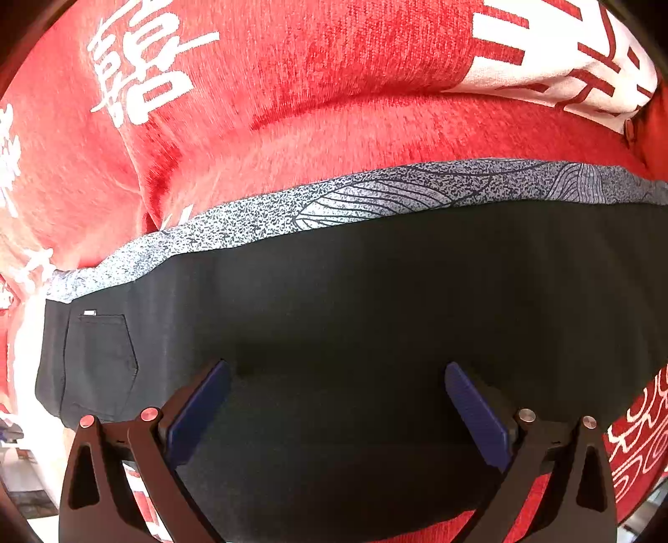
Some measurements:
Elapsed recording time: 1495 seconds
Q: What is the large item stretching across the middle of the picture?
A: It is a black piece of clothing with a grey patterned band, probably a pair of pants.
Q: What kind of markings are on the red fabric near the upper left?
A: White Chinese-style characters
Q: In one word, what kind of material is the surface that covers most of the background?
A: Fabric
Q: Is the point at (158, 161) nearer the camera than the pants near (375, 292) is? Return a boolean.
A: false
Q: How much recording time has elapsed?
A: 1495 seconds
